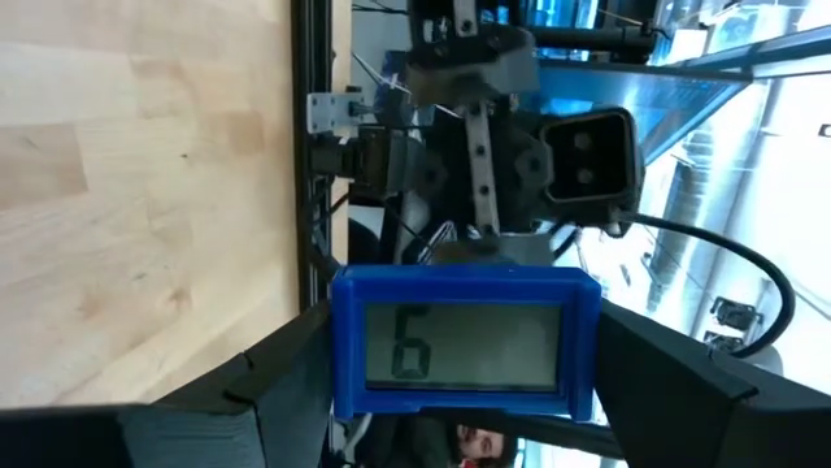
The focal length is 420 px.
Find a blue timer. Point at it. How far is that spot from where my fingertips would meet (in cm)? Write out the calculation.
Where the fingertips would meet: pixel (457, 312), depth ≈ 11.0 cm
Blue timer: pixel (464, 341), depth ≈ 10.0 cm
Ahead = object depth - fingertip depth = 10.0 - 11.0 = -1.0 cm
Right of the fingertips ≈ 0.1 cm
Down from the fingertips ≈ 0.5 cm
Distance = sqrt(ahead^2 + right^2 + down^2) = sqrt((-1.0)^2 + 0.1^2 + 0.5^2) = 1.1 cm
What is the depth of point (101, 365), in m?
0.329
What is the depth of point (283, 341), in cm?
7.9
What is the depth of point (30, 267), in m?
0.269
